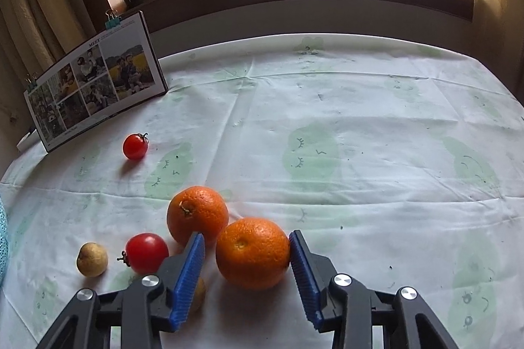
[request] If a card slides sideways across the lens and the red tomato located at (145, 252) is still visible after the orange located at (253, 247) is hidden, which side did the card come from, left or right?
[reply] right
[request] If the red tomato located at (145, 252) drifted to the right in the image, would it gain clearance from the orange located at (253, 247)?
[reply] no
